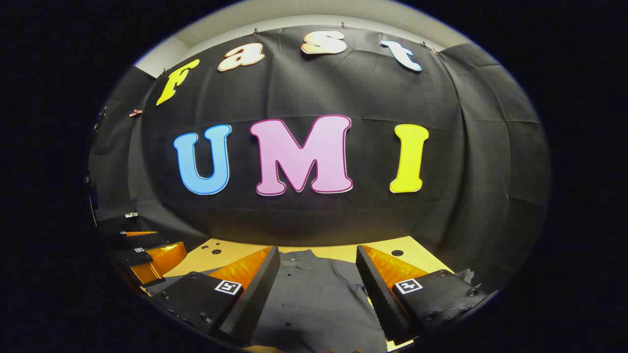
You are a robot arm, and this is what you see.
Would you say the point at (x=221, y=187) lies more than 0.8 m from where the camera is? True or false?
false
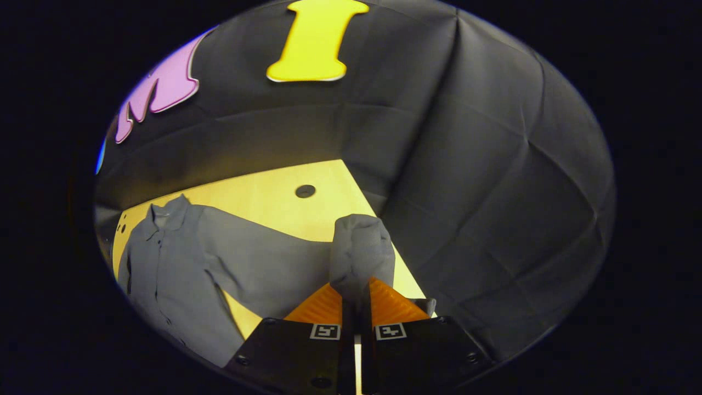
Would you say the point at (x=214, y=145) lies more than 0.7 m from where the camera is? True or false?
false
